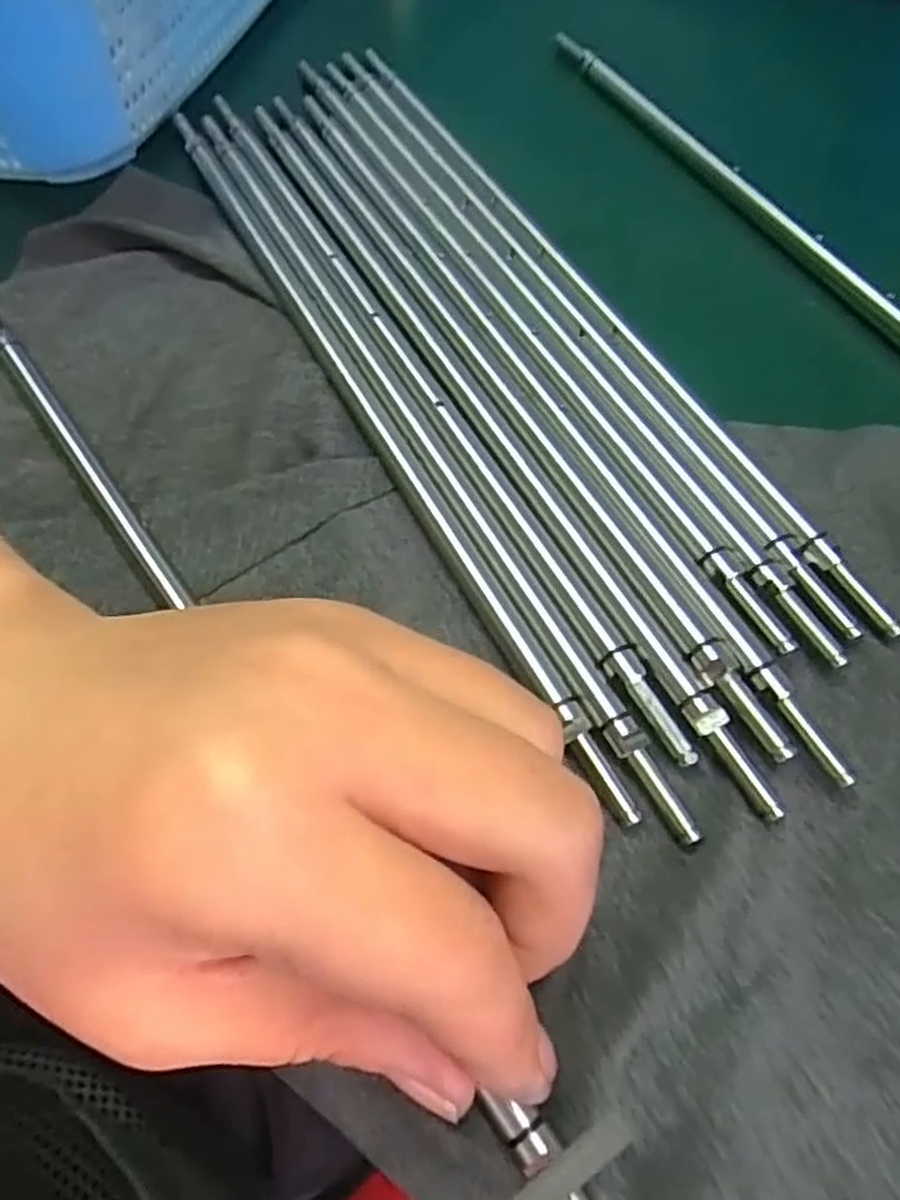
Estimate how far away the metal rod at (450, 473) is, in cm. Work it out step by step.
Edges: (216, 102), (689, 844)
Actual size ≈ 23.6 cm
Size in the image = sqrt((689 - 216)^2 + (844 - 102)^2) = 880 px
Focal length ≈ 790 px
Distance from the camera = focal length * actual size / size in the image = 790 * 23.6 / 880 = 21.2 cm
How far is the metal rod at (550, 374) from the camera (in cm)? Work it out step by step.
Edges: (306, 67), (847, 784)
Actual size ≈ 24.5 cm
Size in the image = sqrt((847 - 306)^2 + (784 - 67)^2) = 898 px
Distance from the camera = focal length * actual size / size in the image = 790 * 24.5 / 898 = 21.6 cm
